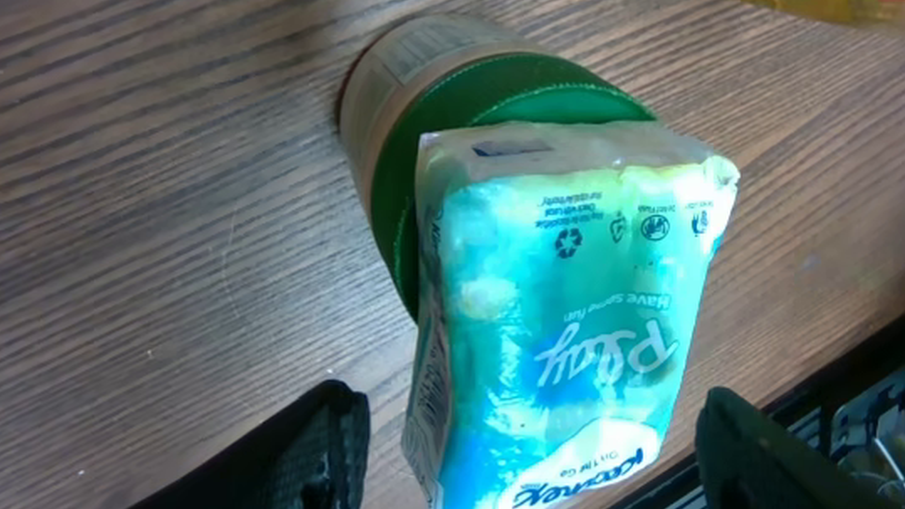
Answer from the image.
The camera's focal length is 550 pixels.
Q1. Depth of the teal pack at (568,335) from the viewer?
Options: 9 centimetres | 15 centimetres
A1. 9 centimetres

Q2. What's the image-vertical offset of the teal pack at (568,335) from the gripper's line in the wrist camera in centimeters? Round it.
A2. 2 centimetres up.

